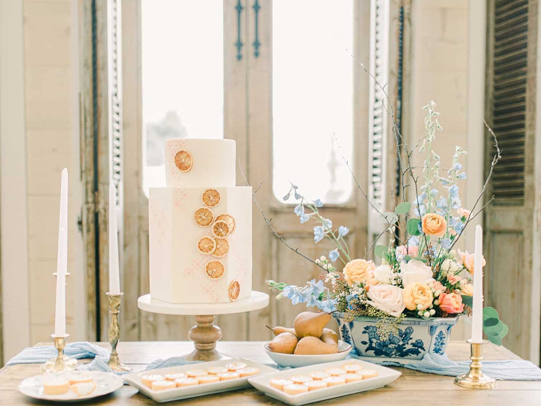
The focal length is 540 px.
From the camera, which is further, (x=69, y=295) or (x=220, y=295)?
(x=69, y=295)

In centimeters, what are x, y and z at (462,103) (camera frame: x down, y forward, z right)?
(-42, 230, 81)

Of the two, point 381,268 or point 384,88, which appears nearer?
point 381,268

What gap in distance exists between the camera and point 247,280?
1.32m

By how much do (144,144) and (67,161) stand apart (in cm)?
43

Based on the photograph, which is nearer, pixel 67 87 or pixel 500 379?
pixel 500 379

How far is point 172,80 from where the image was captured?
2.54 metres

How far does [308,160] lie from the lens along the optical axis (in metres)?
2.57

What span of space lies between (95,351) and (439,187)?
61.6 inches

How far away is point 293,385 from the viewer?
1.01 metres

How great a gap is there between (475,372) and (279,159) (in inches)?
61.9

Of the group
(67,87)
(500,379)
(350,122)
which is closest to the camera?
(500,379)

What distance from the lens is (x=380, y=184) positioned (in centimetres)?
246

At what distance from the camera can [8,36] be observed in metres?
2.18

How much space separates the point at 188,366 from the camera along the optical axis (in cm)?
112

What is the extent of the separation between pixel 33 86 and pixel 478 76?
1.86 metres

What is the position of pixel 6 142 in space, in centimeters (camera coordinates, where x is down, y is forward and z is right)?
(-25, 219, -108)

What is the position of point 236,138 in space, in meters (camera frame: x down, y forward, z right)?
(-0.30, 2.48, -0.16)

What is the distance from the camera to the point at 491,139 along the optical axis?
2377 millimetres

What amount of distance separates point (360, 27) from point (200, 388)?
6.58 feet

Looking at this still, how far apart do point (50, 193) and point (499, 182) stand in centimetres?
191

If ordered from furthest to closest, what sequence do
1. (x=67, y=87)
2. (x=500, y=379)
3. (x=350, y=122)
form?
(x=350, y=122) → (x=67, y=87) → (x=500, y=379)

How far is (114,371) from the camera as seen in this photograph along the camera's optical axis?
1188mm
